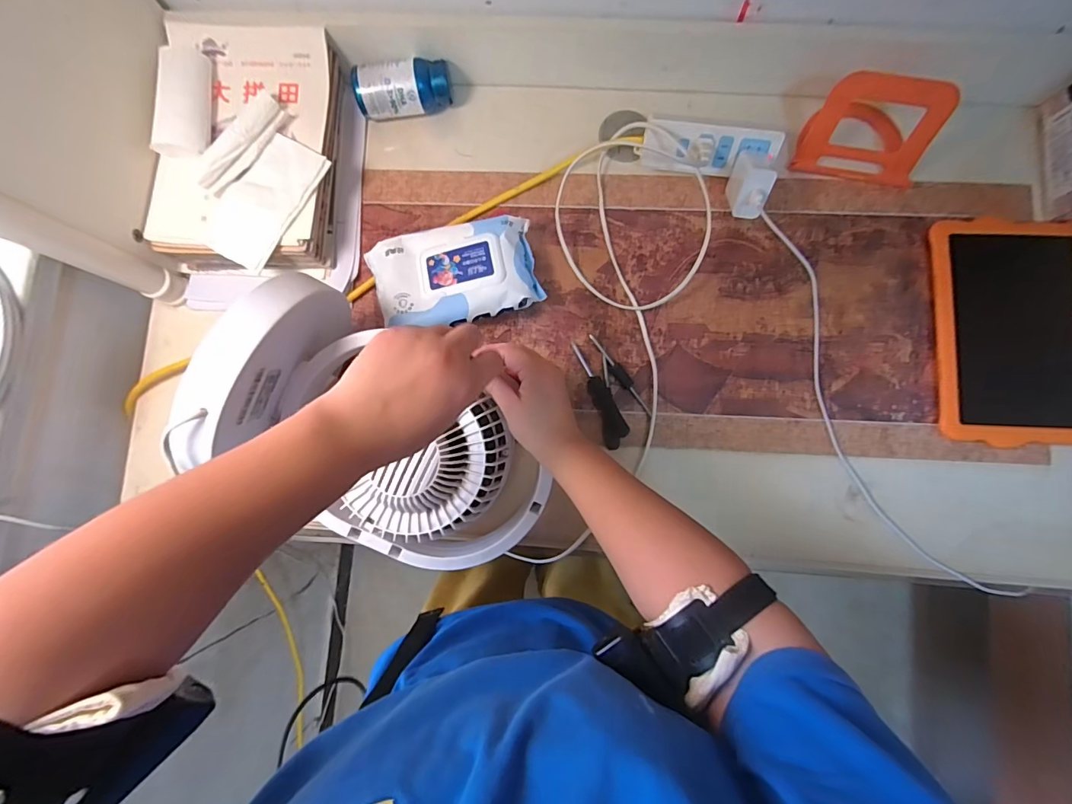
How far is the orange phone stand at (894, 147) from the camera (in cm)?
52.4
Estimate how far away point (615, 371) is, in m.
0.535
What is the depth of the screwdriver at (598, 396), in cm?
53.7
